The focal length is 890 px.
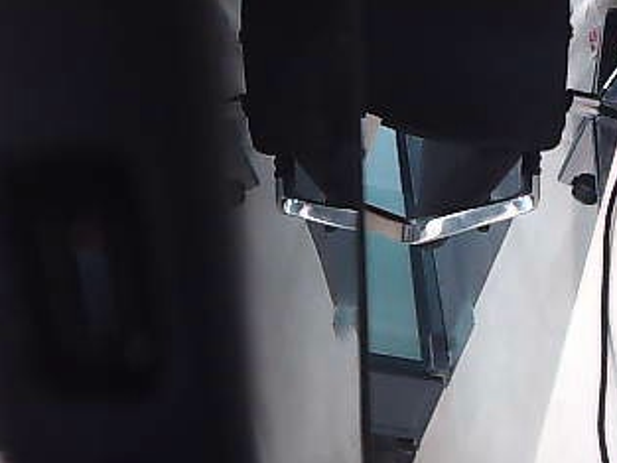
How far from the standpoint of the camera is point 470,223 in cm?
163.7

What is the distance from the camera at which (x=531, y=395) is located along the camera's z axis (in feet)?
6.767

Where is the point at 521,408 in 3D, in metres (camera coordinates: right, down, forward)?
(0.501, 0.418, 2.107)

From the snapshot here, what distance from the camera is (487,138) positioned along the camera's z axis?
1478 millimetres

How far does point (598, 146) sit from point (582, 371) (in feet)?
4.658

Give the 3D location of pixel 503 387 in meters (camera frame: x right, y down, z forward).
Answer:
(0.488, 0.390, 2.240)

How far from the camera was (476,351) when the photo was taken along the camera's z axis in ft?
8.267

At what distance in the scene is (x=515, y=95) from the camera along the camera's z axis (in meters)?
1.501

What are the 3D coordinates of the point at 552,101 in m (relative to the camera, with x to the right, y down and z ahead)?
(0.423, -0.225, 1.512)

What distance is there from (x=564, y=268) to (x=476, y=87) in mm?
652

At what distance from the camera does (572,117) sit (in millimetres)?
1803

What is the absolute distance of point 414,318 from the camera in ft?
9.837

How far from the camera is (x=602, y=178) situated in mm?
1797

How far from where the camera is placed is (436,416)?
281.6cm
